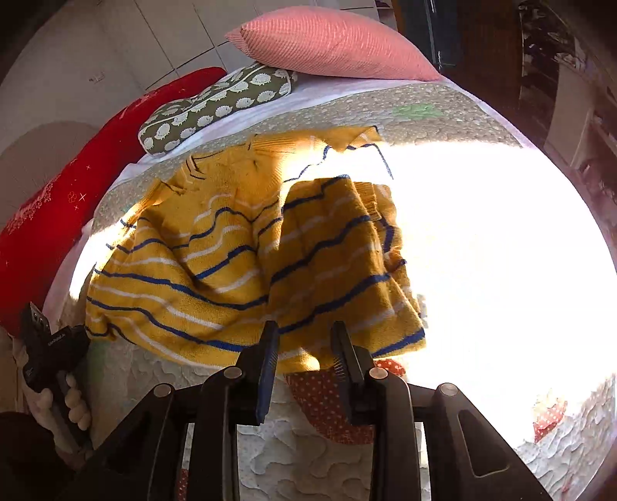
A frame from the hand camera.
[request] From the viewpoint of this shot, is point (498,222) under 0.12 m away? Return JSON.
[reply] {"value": false}
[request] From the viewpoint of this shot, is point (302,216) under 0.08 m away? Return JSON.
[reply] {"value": false}
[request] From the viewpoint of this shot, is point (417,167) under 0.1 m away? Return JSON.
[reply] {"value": false}
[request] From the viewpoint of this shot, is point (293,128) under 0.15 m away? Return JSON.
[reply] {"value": false}
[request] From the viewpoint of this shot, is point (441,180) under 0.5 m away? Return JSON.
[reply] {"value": true}
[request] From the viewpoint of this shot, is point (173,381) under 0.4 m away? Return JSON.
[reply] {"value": true}
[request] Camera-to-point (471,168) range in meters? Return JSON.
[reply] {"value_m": 0.188}
